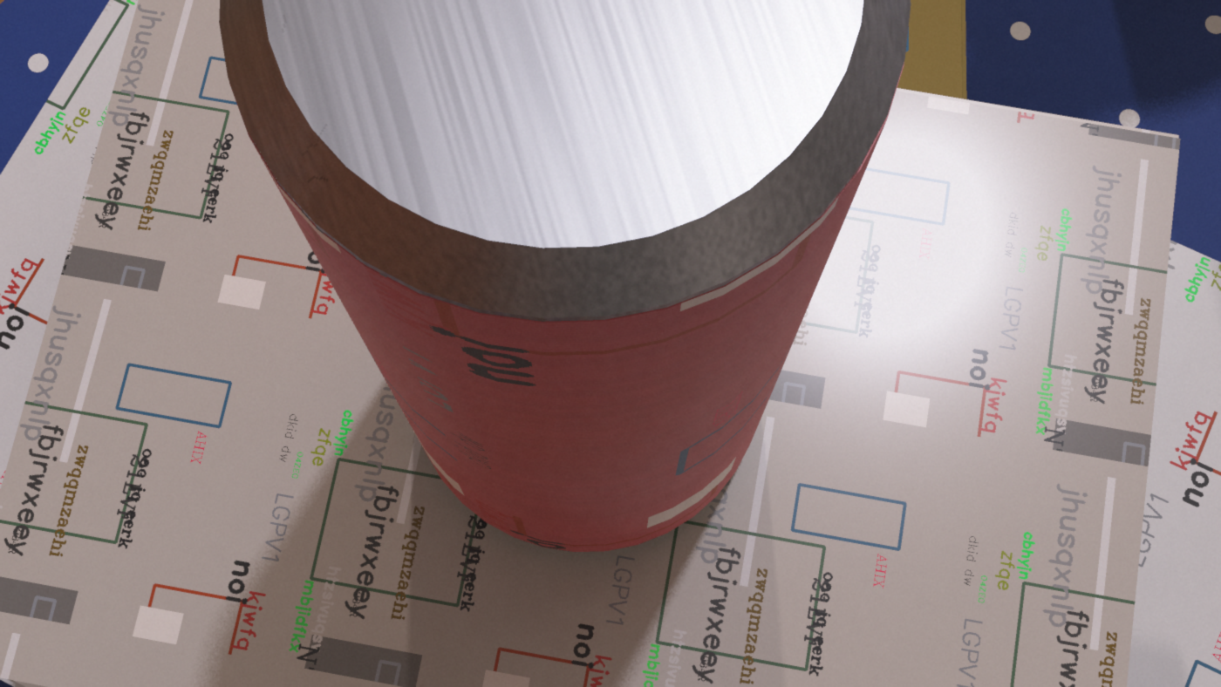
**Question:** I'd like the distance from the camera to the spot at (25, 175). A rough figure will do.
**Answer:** around 31 centimeters

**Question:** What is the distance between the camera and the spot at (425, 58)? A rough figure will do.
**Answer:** around 12 centimeters

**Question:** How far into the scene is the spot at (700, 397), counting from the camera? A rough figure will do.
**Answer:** around 15 centimeters

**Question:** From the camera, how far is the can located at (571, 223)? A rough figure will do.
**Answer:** around 12 centimeters

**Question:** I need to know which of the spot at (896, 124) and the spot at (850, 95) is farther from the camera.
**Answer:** the spot at (896, 124)

